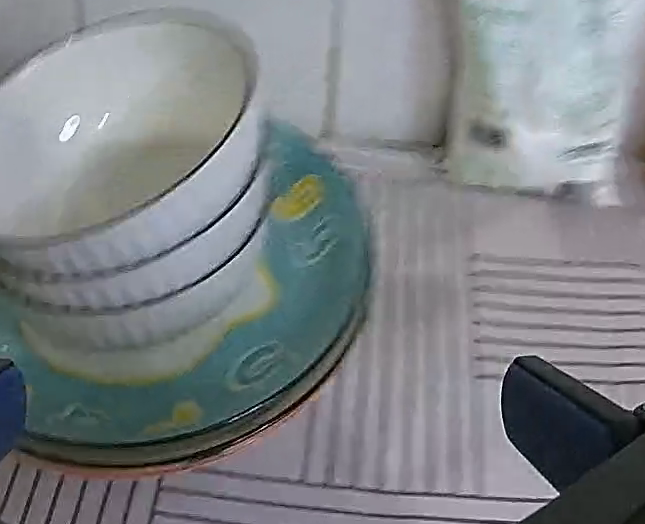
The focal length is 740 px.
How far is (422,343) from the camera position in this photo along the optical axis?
0.335 m

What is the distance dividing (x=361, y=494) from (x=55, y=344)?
5.11 inches

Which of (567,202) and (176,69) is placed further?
(567,202)

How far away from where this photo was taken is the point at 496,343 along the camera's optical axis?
1.103 feet

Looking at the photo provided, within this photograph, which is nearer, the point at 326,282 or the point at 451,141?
the point at 326,282

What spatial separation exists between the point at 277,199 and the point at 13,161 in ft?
0.422

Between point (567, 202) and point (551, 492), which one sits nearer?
point (551, 492)

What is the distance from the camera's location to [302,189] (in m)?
0.342

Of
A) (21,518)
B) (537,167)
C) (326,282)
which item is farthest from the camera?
(537,167)

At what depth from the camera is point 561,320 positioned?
0.348m

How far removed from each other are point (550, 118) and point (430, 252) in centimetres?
9.2

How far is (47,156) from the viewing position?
0.886 ft

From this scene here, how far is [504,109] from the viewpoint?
363mm

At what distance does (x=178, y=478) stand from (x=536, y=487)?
0.464 ft

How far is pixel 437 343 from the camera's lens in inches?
13.21

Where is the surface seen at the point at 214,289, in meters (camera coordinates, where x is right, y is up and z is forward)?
(-0.037, -0.010, 0.253)

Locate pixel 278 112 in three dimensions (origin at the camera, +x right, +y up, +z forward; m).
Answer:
(-0.026, 0.089, 0.439)

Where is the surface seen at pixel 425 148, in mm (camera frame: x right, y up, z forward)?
(63, 68, 445)

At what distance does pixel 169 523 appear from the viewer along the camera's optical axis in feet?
0.865

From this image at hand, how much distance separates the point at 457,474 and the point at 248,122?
0.530 feet

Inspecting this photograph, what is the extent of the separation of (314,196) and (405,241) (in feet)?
0.221

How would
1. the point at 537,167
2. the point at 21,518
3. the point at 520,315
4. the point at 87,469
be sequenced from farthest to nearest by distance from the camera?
the point at 537,167 > the point at 520,315 > the point at 21,518 > the point at 87,469

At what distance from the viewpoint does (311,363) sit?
0.258 metres
